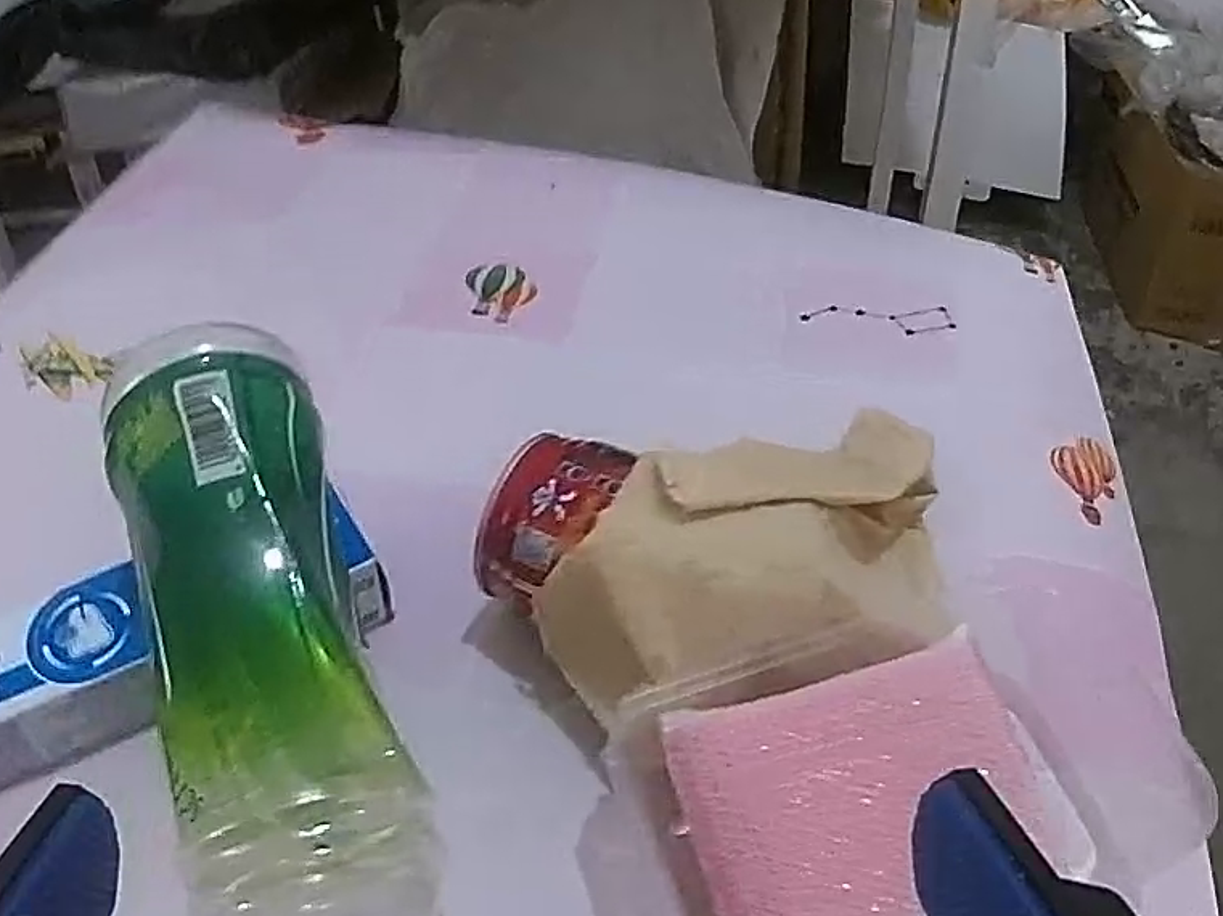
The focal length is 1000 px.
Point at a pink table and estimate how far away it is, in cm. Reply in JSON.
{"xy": [682, 291], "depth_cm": 48.2}
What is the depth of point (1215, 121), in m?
1.063
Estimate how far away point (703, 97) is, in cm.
124.0
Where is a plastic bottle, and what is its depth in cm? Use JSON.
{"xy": [264, 680], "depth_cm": 23.9}
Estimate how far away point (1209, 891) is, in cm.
24.6
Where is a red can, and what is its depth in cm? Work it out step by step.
Pixel: (545, 508)
Edges: (480, 588), (592, 439)
Size in pixels = sqrt((592 - 480)^2 + (588 - 439)^2) = 186 px
True size ≈ 5.8 cm
Depth = focal length * true size / size in pixels = 1000 * 5.8 / 186 = 31.2 cm
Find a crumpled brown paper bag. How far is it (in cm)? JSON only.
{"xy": [762, 548], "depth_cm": 27.3}
